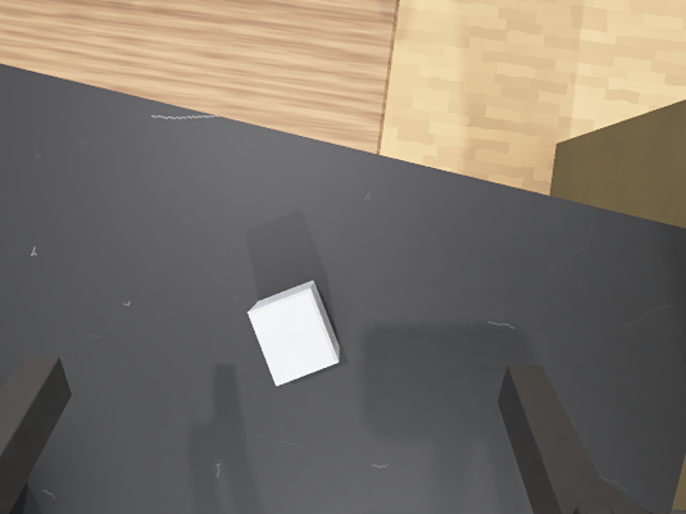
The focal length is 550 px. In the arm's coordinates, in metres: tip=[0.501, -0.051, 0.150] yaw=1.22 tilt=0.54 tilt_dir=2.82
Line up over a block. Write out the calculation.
Block: at (294, 332)
Going straight down, the gripper lands at: (307, 312)
Error right in the image ≈ -0.005 m
Error up in the image ≈ -0.008 m
Image right, in the arm's axes = (cos(yaw), sin(yaw)) = (cos(1.22), sin(1.22)) = (0.344, 0.939)
Image up, in the arm's axes = (-sin(yaw), cos(yaw)) = (-0.939, 0.344)
Move = error right × image right + error up × image up = -0.005 × (0.344, 0.939) + (-0.008) × (-0.939, 0.344) = (0.006, -0.007) m
New position = tip + move = (0.501, -0.051) + (0.006, -0.007) = (0.507, -0.058) m
Length of the move = √(0.006² + (-0.007)²) = 0.009 m
Lined up before moving (within 0.02 m)? 0.009 < 0.02, so yes
